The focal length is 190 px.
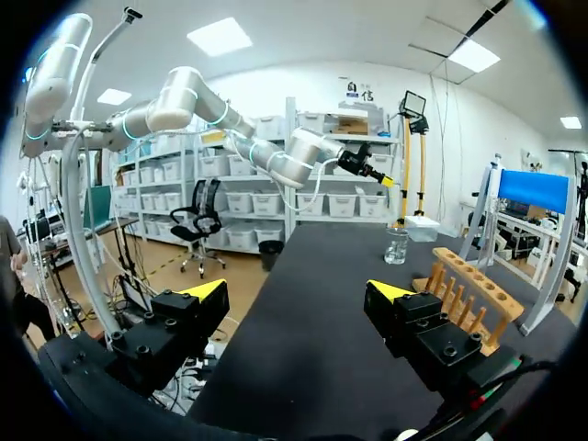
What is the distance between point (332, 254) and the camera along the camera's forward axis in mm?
527

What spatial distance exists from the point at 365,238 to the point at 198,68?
122.27 inches

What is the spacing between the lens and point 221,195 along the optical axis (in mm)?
2131

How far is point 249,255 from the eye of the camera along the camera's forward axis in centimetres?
230.2

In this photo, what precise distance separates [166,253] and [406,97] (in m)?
3.361

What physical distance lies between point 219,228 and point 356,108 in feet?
7.159

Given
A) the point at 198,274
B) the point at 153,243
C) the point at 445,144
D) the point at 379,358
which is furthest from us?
the point at 153,243

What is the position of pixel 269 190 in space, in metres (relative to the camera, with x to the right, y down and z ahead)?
(-0.353, -0.301, 2.392)

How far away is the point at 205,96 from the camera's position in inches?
18.36

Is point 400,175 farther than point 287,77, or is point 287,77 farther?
point 287,77

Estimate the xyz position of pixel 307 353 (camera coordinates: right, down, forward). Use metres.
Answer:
(0.012, 0.179, 0.204)

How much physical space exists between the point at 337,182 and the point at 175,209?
1.874 metres

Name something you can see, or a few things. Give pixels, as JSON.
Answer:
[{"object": "beaker", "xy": [395, 246]}]

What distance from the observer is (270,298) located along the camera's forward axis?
33.1 centimetres

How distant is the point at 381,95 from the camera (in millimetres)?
2049

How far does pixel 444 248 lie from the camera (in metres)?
0.310

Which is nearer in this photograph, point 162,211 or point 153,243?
point 162,211

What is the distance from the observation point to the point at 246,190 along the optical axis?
7.659 ft
